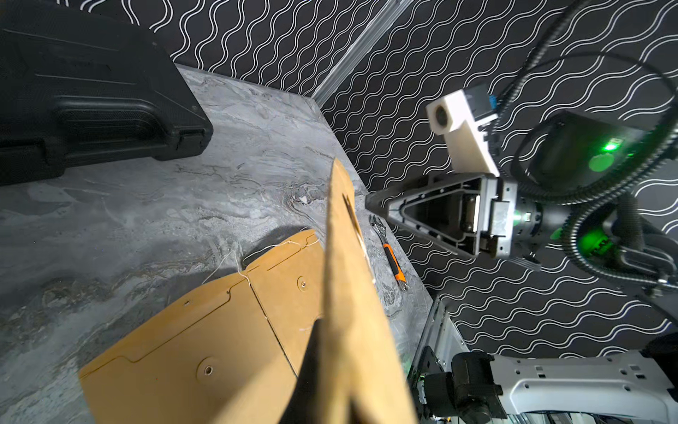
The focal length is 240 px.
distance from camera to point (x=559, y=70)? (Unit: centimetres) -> 50 cm
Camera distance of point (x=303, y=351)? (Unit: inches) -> 14 in
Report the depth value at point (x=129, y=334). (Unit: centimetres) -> 23 cm
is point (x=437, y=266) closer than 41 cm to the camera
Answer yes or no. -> no
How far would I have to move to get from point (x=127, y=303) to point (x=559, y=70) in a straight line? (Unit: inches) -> 32 in
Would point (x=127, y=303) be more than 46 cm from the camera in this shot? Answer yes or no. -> no
